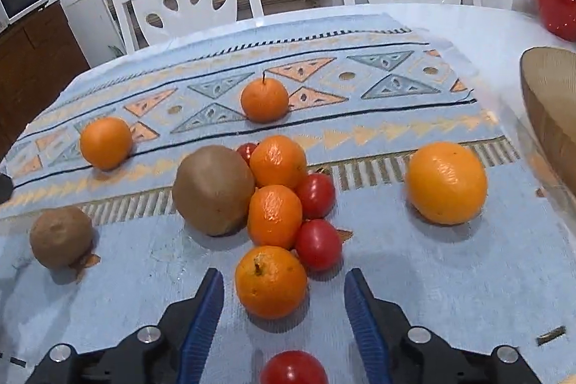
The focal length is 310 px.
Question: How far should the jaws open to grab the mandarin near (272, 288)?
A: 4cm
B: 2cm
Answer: A

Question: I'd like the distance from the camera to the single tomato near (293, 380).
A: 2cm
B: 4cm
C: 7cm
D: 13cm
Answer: D

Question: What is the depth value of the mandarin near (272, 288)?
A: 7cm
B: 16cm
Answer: B

